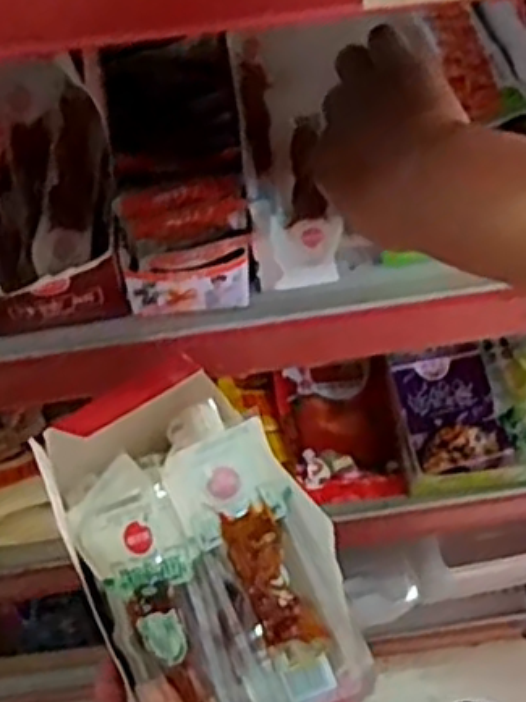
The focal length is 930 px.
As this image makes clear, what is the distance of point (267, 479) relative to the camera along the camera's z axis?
421mm

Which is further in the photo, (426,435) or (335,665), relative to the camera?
(426,435)

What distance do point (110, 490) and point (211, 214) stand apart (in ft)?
0.490

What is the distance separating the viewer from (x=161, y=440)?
0.480 meters

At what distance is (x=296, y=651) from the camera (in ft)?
1.353

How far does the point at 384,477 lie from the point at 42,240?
1.442 ft

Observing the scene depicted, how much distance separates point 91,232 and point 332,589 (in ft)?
0.835

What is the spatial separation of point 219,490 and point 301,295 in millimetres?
187

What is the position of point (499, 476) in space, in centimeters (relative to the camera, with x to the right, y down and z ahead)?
(20.5, 11.0, 80.9)

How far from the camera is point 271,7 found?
0.301 m

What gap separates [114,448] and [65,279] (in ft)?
0.332

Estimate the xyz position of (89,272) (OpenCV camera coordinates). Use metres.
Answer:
(-0.097, -0.043, 0.516)

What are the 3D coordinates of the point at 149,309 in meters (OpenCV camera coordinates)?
(-0.069, -0.025, 0.560)

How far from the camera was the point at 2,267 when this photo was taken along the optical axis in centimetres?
52.0

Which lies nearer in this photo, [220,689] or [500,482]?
[220,689]

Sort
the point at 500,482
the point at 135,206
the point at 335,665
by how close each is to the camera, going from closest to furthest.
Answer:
the point at 335,665 → the point at 135,206 → the point at 500,482

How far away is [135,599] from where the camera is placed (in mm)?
424

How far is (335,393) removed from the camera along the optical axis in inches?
33.56

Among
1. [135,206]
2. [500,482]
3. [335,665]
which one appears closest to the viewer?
[335,665]

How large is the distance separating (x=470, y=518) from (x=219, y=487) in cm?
52.7

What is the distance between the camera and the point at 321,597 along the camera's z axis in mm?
409

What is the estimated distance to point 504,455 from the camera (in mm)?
845
